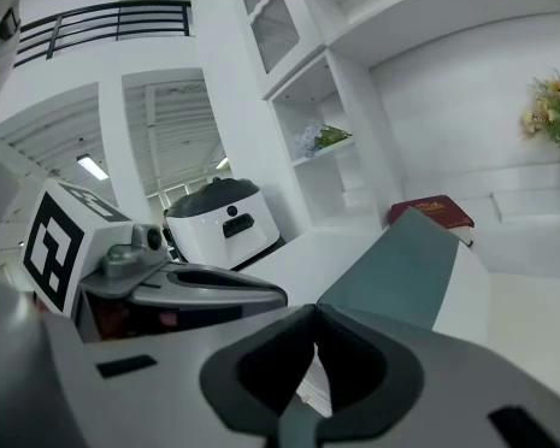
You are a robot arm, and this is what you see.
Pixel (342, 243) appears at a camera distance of 46 cm.
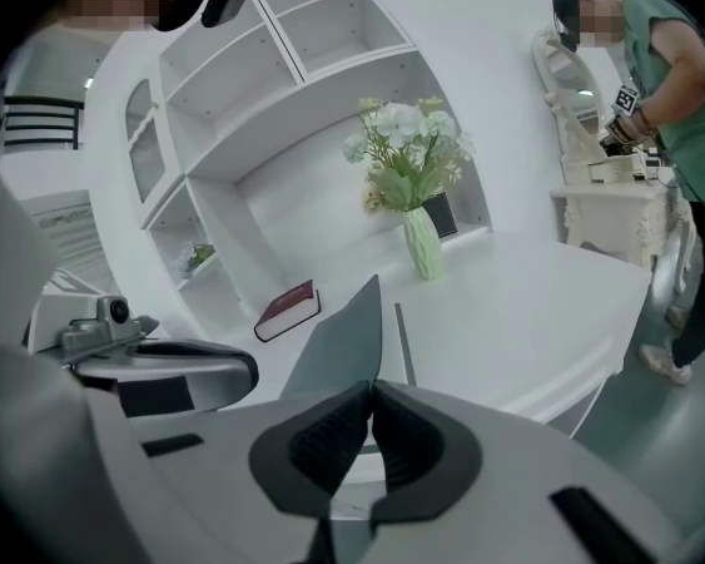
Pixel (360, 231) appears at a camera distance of 67 cm.
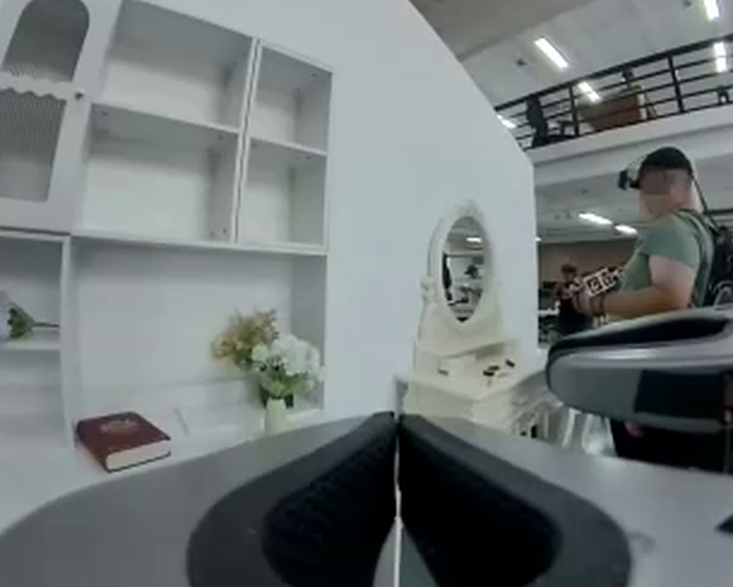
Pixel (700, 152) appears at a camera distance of 270 cm.
